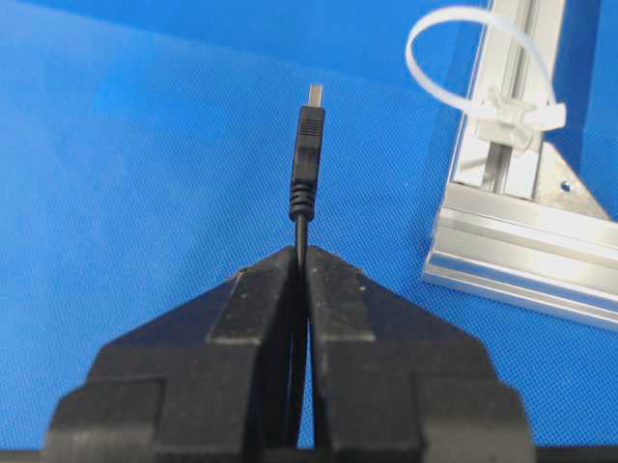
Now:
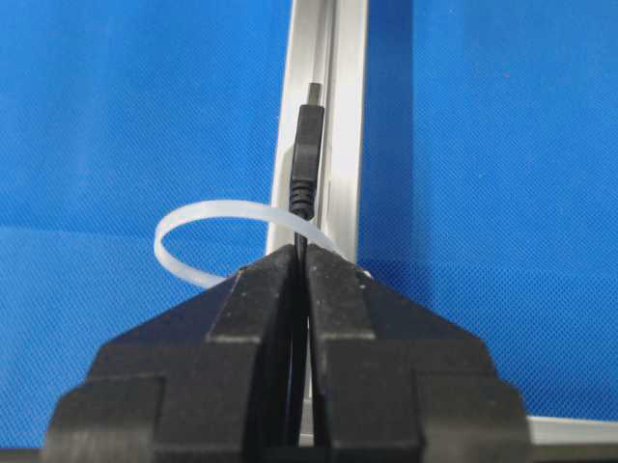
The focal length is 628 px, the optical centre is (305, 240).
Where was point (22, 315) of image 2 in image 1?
[256, 119]
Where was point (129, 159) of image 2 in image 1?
[350, 18]
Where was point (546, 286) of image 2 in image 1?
out of view
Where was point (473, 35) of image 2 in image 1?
out of view
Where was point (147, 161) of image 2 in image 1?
[364, 21]
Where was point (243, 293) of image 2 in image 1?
on the gripper
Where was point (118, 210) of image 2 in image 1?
[338, 55]
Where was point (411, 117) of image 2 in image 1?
[598, 17]
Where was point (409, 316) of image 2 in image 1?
on the gripper
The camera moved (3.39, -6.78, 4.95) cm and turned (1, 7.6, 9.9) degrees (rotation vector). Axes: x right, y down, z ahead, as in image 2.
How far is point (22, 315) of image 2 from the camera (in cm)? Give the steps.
Match in image 1: (256, 119)
Lens distortion: small
Corrected for the turn = (256, 119) rotated by (-1, -7.6, -9.9) degrees = (152, 145)
Parallax in y = 145 - 315 = -170 px
Pixels from centre = 145 - 240 = -95 px
Depth = (focal length · move down - pixels from centre · move ahead) / parallax = (628 · (-6.78) - (-95) · 4.95) / (-170) = (-4257.84 - (-470.25)) / (-170) = -3787.59 / (-170) = 22.3 cm
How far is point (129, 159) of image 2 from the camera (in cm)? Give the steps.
Match in image 1: (350, 18)
Lens distortion: small
Corrected for the turn = (350, 18) rotated by (-1, -7.6, -9.9) degrees = (229, 32)
Parallax in y = 32 - 159 = -127 px
Pixels from centre = 32 - 240 = -208 px
Depth = (focal length · move down - pixels from centre · move ahead) / parallax = (628 · (-6.78) - (-208) · 4.95) / (-127) = (-4257.84 - (-1029.6)) / (-127) = -3228.24 / (-127) = 25.4 cm
